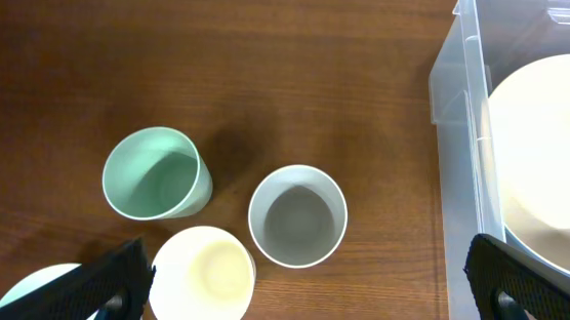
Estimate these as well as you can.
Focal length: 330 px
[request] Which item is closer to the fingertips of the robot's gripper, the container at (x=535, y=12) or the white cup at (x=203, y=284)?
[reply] white cup
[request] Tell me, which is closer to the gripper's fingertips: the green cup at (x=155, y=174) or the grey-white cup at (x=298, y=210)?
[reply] grey-white cup
